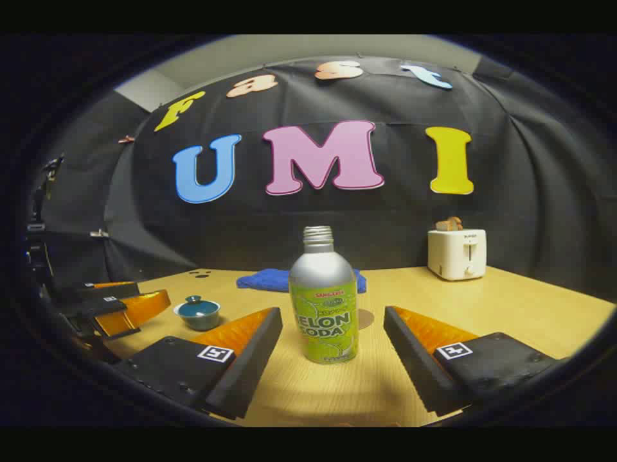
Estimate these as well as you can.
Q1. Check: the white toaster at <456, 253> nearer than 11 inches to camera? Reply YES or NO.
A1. NO.

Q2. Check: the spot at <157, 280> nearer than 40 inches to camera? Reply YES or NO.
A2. YES.

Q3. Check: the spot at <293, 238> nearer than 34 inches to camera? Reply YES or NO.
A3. YES.

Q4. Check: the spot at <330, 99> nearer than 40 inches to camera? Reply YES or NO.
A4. YES.

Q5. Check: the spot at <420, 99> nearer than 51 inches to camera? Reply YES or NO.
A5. YES.

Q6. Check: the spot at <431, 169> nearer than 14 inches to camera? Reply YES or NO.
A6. NO.

